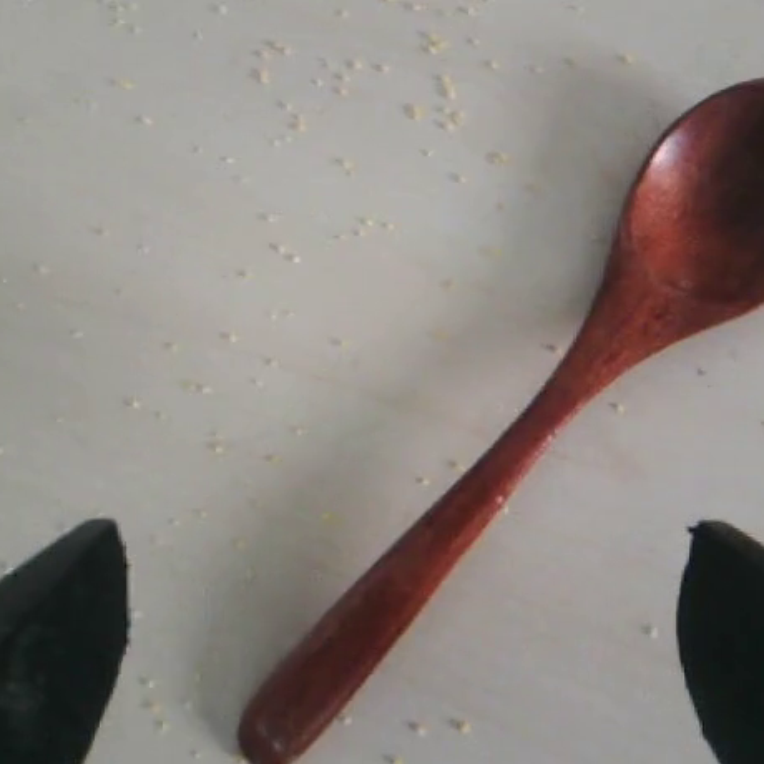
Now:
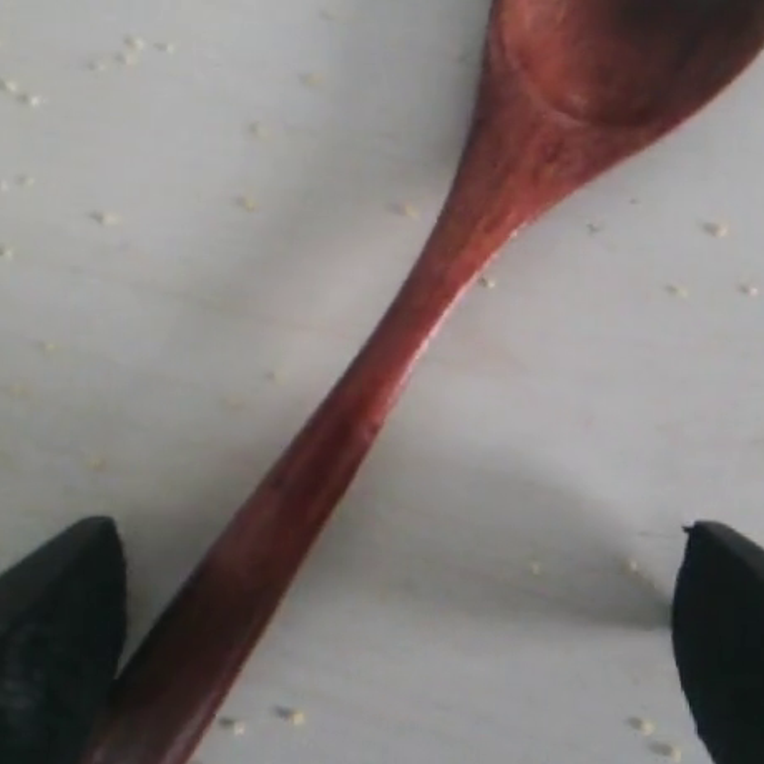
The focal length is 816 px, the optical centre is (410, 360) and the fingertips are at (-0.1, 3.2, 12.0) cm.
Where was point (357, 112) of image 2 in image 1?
[518, 275]
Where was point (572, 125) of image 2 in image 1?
[675, 295]
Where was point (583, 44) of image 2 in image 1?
[689, 238]
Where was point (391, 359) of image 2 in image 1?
[523, 445]
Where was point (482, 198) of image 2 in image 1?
[603, 340]
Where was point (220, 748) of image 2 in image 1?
[403, 742]
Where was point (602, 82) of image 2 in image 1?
[701, 267]
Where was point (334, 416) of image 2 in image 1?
[477, 480]
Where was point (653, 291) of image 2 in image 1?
[748, 424]
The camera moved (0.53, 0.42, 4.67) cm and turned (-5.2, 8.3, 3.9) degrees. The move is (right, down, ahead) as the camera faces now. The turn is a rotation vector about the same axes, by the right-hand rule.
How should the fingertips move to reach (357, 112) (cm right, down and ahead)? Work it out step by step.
Match in image 1: (518, 275)
Lens distortion: small
Corrected for the turn = (518, 275) rotated by (5.2, -8.3, -3.9) degrees = (391, 197)
Shift in y = 197 - 112 = 85 px
Pixels from centre = 197 - 360 = -163 px
Depth = (focal length * move down - pixels from centre * move ahead) / shift = (816 * 0.42 - (-163) * 4.67) / 85 = (342.72 - (-761.21)) / 85 = 1103.93 / 85 = 13.0 cm
Right of the camera = (x - centre x) * depth / focal length = (357 - 410) * 13.0 / 816 = -0.8 cm
Down from the camera = (y - centre y) * depth / focal length = (112 - 360) * 13.0 / 816 = -4.0 cm
Offset = (right, down, depth) - fingertips = (-0.8, -4.0, 13.0) - (-0.1, 3.2, 12.0) = (-0.7, -7.2, 1.0) cm
Is that point where the fingertips would close? no
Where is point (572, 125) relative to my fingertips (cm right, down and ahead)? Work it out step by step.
Match in image 1: (675, 295)
Lens distortion: small
Corrected for the turn = (675, 295) rotated by (5.2, -8.3, -3.9) degrees = (544, 210)
Shift in y = 210 - 125 = 85 px
Pixels from centre = 210 - 360 = -150 px
Depth = (focal length * move down - pixels from centre * move ahead) / shift = (816 * 0.42 - (-150) * 4.67) / 85 = (342.72 - (-700.5)) / 85 = 1043.22 / 85 = 12.3 cm
Right of the camera = (x - centre x) * depth / focal length = (572 - 410) * 12.3 / 816 = 2.4 cm
Down from the camera = (y - centre y) * depth / focal length = (125 - 360) * 12.3 / 816 = -3.5 cm
Offset = (right, down, depth) - fingertips = (2.4, -3.5, 12.3) - (-0.1, 3.2, 12.0) = (2.5, -6.7, 0.3) cm
Is that point where the fingertips would close? no
